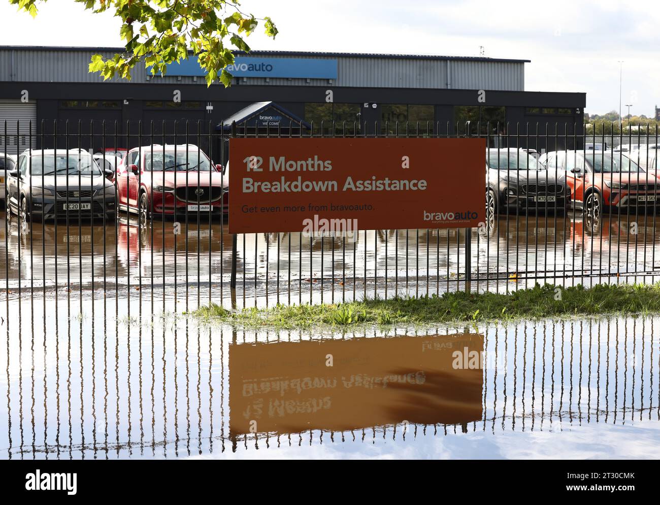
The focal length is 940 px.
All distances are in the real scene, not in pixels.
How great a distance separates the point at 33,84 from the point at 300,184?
4010 centimetres

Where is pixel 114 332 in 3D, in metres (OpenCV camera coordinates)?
(-2.04, 0.76, 8.97)

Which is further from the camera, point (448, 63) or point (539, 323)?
point (448, 63)

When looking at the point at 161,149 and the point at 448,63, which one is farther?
the point at 448,63

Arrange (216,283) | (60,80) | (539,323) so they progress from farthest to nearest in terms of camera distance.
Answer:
1. (60,80)
2. (216,283)
3. (539,323)

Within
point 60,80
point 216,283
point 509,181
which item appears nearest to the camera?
point 216,283

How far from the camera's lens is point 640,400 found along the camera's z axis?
6887 mm

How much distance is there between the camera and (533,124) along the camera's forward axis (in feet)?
171

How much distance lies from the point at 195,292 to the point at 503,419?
18.7 feet

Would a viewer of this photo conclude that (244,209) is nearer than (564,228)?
Yes

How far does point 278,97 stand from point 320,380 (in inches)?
1702

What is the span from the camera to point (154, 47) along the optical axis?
37.5 ft

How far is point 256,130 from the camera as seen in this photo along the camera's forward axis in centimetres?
1146

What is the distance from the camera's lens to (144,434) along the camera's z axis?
607 centimetres

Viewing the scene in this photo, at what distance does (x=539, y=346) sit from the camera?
336 inches

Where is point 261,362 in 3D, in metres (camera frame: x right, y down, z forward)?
(-0.57, 0.92, 7.88)

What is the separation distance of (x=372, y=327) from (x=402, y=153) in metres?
2.65

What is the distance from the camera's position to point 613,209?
22.3 meters

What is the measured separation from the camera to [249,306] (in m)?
10.4

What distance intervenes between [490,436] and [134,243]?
1203 centimetres

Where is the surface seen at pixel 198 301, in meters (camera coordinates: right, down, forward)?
(-1.48, 0.55, 10.62)

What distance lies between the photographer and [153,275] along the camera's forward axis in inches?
493

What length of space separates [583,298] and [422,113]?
42416 millimetres
